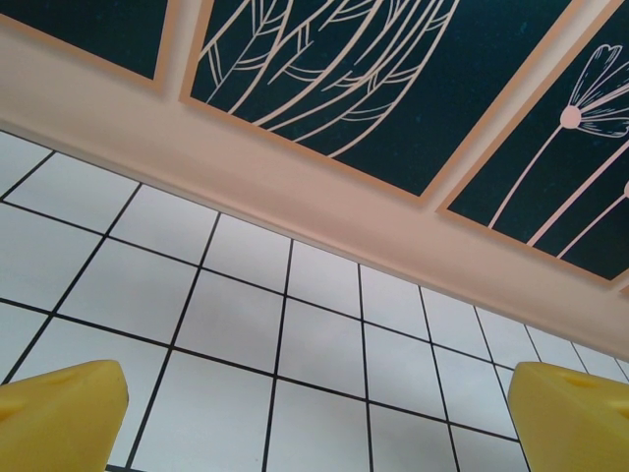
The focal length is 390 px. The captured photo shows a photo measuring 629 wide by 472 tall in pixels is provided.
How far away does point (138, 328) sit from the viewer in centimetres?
34.4

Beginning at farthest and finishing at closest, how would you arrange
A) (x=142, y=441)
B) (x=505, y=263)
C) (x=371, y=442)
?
1. (x=505, y=263)
2. (x=371, y=442)
3. (x=142, y=441)

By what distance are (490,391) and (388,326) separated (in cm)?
15.0

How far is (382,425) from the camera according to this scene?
38.0 centimetres

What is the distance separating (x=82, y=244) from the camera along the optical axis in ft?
1.24

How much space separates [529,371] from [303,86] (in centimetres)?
39.6

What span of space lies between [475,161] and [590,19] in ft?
0.56

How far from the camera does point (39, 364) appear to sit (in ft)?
0.96

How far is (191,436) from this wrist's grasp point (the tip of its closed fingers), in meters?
0.26

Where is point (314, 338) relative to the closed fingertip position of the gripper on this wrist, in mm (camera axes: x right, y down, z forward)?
(0, 74, 325)

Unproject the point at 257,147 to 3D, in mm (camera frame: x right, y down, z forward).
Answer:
(-68, -111, 474)

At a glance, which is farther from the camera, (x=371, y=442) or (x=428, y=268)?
(x=428, y=268)

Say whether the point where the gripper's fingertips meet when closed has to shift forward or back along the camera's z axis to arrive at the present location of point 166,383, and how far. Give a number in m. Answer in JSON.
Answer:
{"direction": "forward", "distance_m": 0.227}

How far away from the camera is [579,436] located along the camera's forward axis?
0.07 metres

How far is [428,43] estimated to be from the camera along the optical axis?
391mm

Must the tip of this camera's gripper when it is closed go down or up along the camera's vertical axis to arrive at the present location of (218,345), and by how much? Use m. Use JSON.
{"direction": "down", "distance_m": 0.067}

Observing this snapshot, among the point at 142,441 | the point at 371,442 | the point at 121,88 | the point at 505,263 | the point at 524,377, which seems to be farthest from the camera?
the point at 505,263

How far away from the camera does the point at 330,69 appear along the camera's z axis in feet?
1.35

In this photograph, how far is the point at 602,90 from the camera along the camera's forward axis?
41.2 cm

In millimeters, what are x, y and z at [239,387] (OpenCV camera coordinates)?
(-65, 133, 345)

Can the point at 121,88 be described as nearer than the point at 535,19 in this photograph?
No

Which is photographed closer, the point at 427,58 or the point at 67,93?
the point at 427,58

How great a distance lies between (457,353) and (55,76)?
58.2 cm

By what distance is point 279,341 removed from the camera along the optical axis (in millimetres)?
398

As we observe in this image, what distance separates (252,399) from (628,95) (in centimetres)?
49.7

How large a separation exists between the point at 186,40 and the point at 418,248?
0.39 metres

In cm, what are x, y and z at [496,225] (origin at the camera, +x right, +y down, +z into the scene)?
(25.4, -1.7, 53.3)
